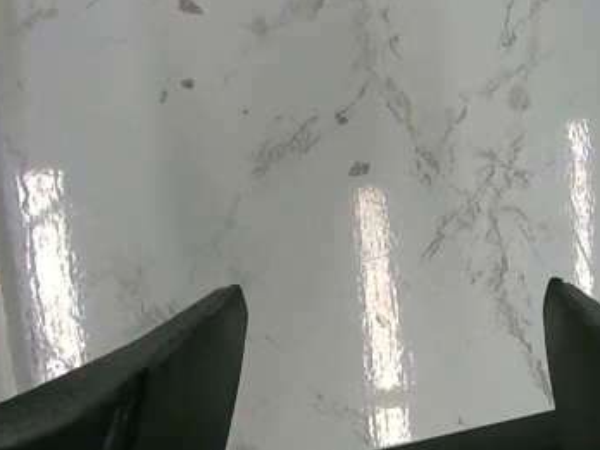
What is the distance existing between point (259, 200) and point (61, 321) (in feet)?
0.322

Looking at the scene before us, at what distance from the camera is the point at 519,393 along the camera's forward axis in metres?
0.348

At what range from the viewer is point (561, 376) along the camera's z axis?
0.425 feet

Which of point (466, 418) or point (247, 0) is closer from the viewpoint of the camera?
point (247, 0)

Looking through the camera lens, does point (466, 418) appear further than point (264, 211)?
Yes

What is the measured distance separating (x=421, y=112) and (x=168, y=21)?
0.123 metres

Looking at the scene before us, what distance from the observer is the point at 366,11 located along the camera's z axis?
1.045ft

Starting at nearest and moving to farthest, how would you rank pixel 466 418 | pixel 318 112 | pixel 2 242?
pixel 2 242, pixel 318 112, pixel 466 418

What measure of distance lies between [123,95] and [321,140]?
0.088 m

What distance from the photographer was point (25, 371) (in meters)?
0.303

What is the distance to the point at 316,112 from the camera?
0.318 metres

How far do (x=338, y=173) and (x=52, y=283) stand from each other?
13.3 cm

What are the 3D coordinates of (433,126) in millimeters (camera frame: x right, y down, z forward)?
(66, -49, 329)

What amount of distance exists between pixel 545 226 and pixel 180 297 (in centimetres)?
18.8

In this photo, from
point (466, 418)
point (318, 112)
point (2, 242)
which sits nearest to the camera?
point (2, 242)

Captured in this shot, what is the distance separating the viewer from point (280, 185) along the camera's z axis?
12.48 inches

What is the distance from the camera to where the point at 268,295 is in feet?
1.049

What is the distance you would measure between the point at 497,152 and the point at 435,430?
0.479ft

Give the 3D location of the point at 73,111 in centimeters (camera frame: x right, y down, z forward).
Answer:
(-9.4, -4.8, 29.9)

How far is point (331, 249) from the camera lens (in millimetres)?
323

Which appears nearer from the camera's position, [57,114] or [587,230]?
[57,114]

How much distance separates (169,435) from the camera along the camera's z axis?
105 millimetres

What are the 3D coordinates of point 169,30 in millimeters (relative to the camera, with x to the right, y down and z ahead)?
(-56, -85, 303)
